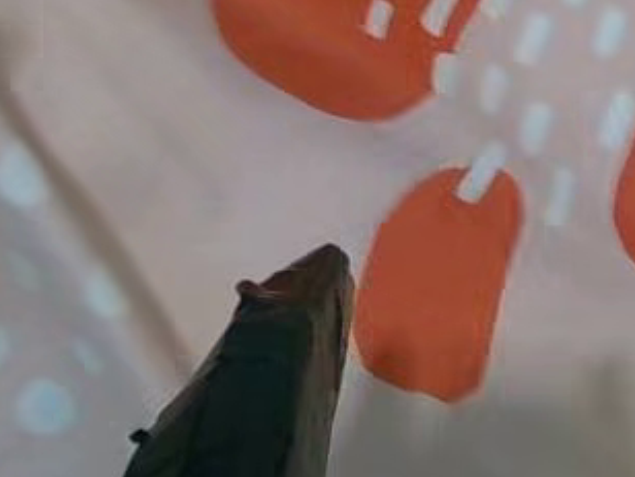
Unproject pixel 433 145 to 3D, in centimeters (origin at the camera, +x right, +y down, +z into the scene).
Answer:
(2.7, -2.1, 19.2)

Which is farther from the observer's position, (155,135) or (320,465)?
(155,135)

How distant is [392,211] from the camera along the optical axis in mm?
190

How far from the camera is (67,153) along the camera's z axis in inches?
7.06

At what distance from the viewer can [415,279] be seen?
189 mm

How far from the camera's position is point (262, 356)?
0.083 m

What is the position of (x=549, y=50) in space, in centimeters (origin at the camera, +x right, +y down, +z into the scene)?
(6.1, -4.9, 21.2)

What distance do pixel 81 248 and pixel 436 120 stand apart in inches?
3.20

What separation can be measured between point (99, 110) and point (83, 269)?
0.108 feet

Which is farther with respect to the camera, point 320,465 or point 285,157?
point 285,157

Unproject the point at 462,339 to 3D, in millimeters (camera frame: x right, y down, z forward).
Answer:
(33, 23, 190)

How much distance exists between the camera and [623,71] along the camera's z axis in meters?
0.210

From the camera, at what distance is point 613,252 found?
0.196 meters

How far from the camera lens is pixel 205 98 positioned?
0.184 metres

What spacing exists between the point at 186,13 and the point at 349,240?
0.061 meters

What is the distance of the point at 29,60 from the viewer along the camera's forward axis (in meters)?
0.179

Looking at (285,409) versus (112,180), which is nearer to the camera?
(285,409)

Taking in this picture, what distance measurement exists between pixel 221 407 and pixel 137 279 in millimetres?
105

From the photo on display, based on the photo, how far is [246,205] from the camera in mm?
183

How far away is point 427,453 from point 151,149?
8.8 cm

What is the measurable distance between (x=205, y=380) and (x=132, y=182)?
0.106m
